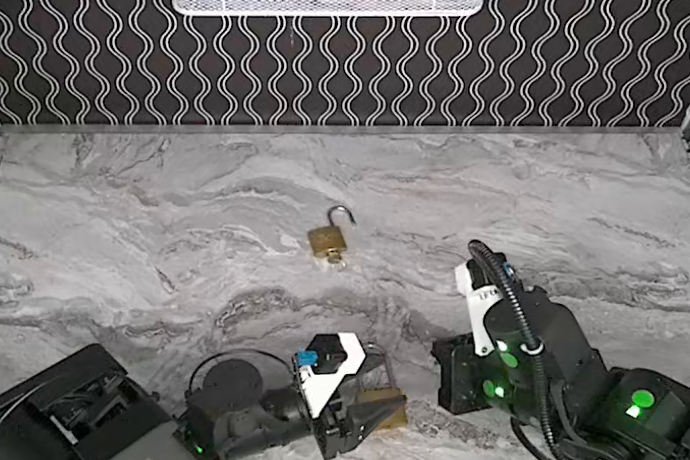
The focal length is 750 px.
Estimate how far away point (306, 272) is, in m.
1.054
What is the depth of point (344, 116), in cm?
125.8
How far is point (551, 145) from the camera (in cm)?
121.5
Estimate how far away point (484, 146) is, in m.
1.215
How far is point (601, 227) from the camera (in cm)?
111.1
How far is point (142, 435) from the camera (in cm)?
51.1
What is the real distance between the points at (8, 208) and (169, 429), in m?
0.719
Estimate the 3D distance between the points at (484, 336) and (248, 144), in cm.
69.1
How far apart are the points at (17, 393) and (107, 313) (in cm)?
50.3
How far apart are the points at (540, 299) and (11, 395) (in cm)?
40.7
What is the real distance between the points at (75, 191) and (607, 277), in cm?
79.9
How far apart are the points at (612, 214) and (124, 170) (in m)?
0.752
